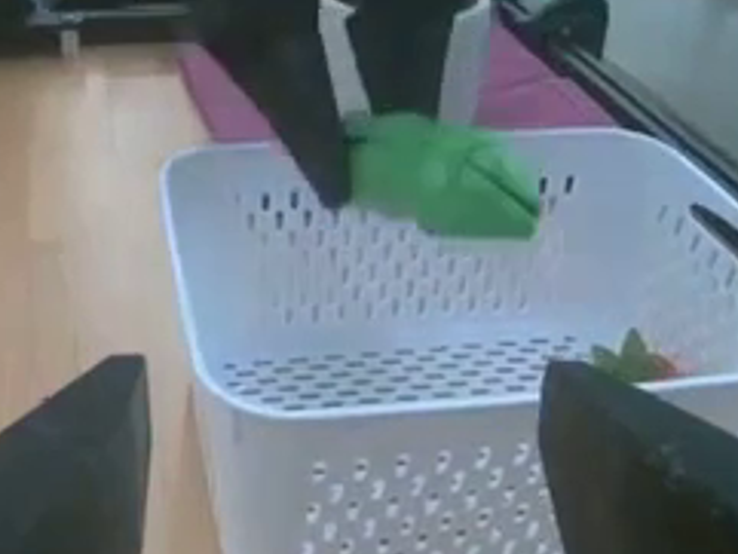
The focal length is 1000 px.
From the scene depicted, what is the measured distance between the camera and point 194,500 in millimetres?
336

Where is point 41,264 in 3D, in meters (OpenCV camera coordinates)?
(-0.150, -0.006, 0.441)

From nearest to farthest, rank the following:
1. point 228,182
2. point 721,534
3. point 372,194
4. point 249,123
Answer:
1. point 721,534
2. point 372,194
3. point 228,182
4. point 249,123

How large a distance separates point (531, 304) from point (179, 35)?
1.144ft

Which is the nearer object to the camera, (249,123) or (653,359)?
(653,359)

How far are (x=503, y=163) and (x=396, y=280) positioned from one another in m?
0.13

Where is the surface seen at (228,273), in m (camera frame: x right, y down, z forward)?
(-0.056, -0.001, 0.385)

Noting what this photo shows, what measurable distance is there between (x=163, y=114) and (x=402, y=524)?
1.211 feet

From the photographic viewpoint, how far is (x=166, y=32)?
677 mm

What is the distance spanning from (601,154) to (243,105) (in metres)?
0.25

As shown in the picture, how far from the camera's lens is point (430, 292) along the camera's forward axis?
0.42 meters

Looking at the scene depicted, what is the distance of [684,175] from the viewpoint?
0.38 m

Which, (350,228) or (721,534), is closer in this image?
(721,534)

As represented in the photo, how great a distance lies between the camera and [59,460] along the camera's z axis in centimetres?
7.7

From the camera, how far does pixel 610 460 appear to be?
94 mm

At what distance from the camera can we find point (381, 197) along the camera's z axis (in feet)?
1.02

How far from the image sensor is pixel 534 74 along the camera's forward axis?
636mm

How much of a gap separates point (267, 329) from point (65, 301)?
93 mm

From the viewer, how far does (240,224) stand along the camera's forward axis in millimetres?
380

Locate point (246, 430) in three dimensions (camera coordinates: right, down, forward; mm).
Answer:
(-32, 39, 254)

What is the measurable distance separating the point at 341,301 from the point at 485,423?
14.8 centimetres

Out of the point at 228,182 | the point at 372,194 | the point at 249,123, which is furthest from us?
the point at 249,123
